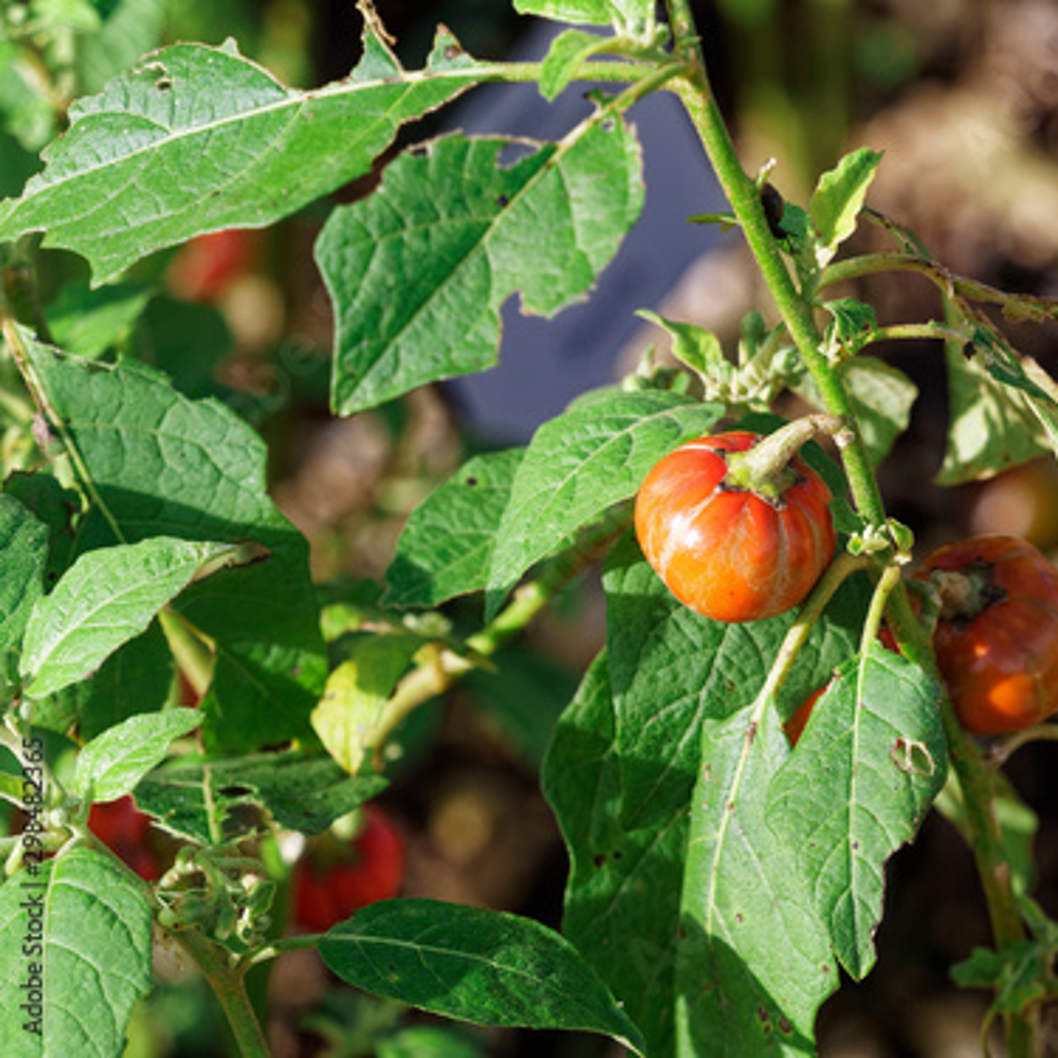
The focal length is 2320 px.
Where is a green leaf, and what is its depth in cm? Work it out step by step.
Pixel: (201, 503)
Edges: (38, 342), (308, 732)
Apparent span = √((308 − 38)² + (732 − 342)²) = 474 px
Physical span ≈ 11.8 cm
Depth = focal length × physical span ÷ apparent span = 2320 × 11.8 ÷ 474 = 57.8 cm
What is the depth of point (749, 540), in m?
0.508
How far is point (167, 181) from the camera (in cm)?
52.2
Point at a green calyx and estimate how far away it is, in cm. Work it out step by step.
Pixel: (774, 458)
Edges: (732, 489), (836, 416)
Apparent span = √((836 − 732)² + (489 − 416)²) = 127 px
Physical span ≈ 2.8 cm
Depth = focal length × physical span ÷ apparent span = 2320 × 2.8 ÷ 127 = 51.1 cm
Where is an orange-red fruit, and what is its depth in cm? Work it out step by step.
Pixel: (1008, 636)
Edges: (1002, 537), (1014, 729)
Apparent span = √((1014 − 1002)² + (729 − 537)²) = 192 px
Physical span ≈ 4.7 cm
Depth = focal length × physical span ÷ apparent span = 2320 × 4.7 ÷ 192 = 56.8 cm
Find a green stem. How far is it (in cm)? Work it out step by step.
Pixel: (808, 619)
Edges: (760, 701), (850, 557)
Apparent span = √((850 − 760)² + (701 − 557)²) = 170 px
Physical span ≈ 3.9 cm
Depth = focal length × physical span ÷ apparent span = 2320 × 3.9 ÷ 170 = 53.2 cm
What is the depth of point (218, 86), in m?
0.537
